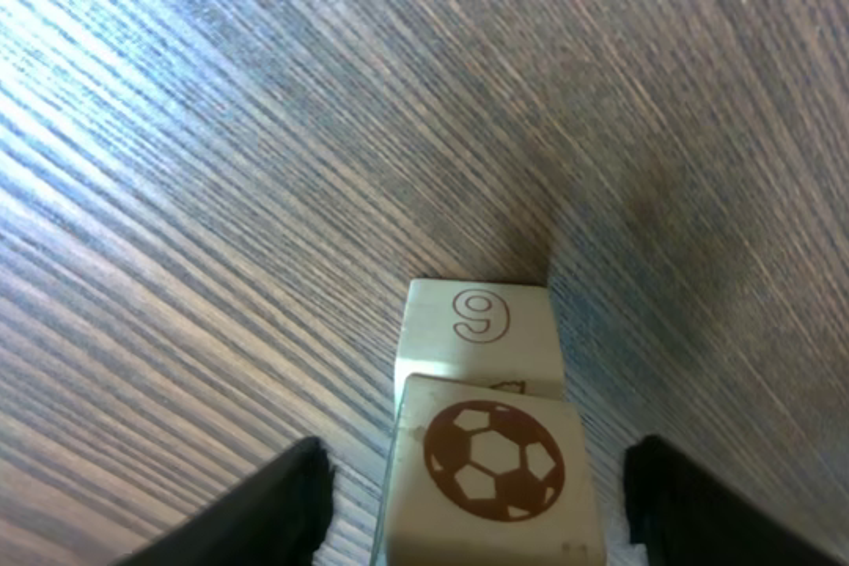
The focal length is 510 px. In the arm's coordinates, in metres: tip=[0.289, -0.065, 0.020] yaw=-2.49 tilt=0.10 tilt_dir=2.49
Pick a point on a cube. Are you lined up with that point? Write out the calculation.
Cube: pixel (489, 497)
Going straight down, the gripper lands at: (478, 348)
Error right in the picture ≈ 0.001 m
Error up in the picture ≈ 0.019 m (as if seen from straight overhead; perspective puts the point's pixel below the landing spot)
Picture right, in the arm's axes = (cos(yaw), sin(yaw)) = (cos(-2.49), sin(-2.49)) = (-0.795, -0.606)
Picture up, in the arm's axes = (-sin(yaw), cos(yaw)) = (0.606, -0.795)
Move = error right * picture right + error up * picture up = 0.001 * (-0.795, -0.606) + 0.019 * (0.606, -0.795) = (0.011, -0.016) m
New position = tip + move = (0.289, -0.065) + (0.011, -0.016) = (0.300, -0.081) m
Length of the move = sqrt(0.011^2 + (-0.016)^2) = 0.019 m
Lined up (within 0.02 m)? 0.019 < 0.02, so yes
